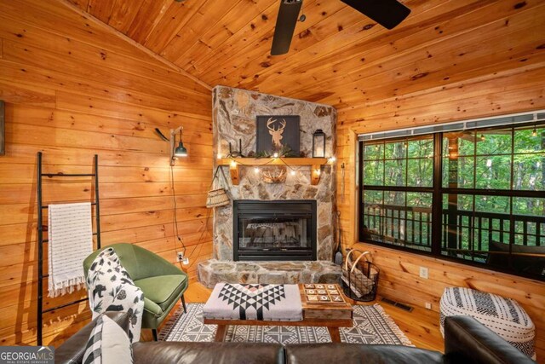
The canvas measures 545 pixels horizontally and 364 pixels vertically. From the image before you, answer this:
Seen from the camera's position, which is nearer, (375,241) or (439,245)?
(439,245)

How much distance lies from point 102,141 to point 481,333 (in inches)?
134

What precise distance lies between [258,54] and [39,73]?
2044 mm

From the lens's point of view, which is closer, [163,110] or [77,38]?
[77,38]

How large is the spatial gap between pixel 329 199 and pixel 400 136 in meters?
1.19

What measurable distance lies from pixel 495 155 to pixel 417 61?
1.29 m

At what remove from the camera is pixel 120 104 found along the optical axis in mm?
2711

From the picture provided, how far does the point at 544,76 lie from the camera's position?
2.05 m

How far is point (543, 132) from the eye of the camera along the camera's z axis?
223cm

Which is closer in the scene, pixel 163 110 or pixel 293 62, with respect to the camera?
pixel 293 62

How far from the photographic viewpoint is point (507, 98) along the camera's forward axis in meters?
2.23

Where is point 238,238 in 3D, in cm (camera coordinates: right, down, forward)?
(-48, 78, 335)

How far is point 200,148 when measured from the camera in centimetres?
336

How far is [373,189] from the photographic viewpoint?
3.33m

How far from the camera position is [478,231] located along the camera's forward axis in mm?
2686

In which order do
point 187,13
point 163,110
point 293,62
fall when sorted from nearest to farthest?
point 187,13, point 293,62, point 163,110

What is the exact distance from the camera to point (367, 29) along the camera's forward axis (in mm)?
1929

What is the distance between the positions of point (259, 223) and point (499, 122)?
285 centimetres

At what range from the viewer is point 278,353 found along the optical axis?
131cm

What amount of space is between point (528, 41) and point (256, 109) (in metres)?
2.64

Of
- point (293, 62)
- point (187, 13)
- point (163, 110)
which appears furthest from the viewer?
point (163, 110)

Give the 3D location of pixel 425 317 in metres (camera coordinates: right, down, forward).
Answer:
(1.64, 1.45, 2.59)

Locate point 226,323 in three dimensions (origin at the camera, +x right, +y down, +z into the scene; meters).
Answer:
(-0.36, 1.11, 1.90)
